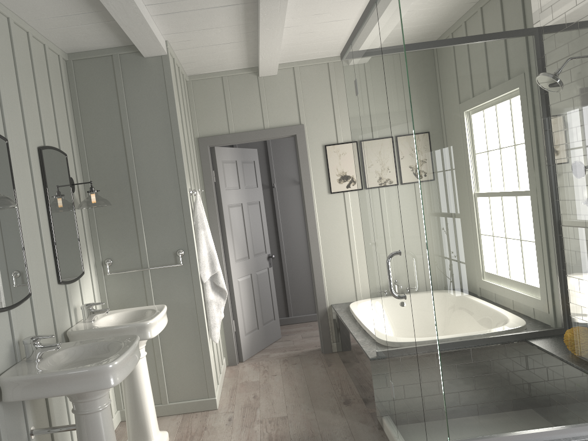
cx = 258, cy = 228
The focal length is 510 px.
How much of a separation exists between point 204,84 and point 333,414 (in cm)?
310

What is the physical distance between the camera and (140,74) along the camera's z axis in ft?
12.3

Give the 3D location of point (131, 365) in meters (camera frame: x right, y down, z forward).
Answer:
(-0.62, 0.66, 2.46)

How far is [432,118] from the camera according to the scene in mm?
1926

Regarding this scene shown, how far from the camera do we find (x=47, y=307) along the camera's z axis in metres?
2.89

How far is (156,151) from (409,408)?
8.02 feet

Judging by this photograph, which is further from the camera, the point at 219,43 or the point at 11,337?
the point at 219,43

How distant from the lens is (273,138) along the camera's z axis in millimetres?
4802

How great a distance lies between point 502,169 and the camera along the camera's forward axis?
1935 mm

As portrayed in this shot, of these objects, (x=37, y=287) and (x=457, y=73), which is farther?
(x=37, y=287)

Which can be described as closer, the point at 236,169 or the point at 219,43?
the point at 219,43

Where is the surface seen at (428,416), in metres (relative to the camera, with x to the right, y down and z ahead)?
(0.75, 0.83, 2.24)

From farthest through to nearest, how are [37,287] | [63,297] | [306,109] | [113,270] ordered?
[306,109] → [113,270] → [63,297] → [37,287]

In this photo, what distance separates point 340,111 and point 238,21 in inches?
62.5

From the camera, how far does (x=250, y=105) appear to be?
477 cm

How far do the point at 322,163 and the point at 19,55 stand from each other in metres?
2.75

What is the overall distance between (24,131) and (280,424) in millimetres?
2473

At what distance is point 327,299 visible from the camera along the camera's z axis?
191 inches

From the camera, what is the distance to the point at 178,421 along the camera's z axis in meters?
3.73

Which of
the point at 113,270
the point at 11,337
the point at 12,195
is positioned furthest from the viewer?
the point at 113,270

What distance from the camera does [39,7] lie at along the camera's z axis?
290cm

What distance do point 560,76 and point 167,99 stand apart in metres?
2.60

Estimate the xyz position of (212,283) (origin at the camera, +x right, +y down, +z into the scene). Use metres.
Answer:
(-0.36, 0.43, 4.01)
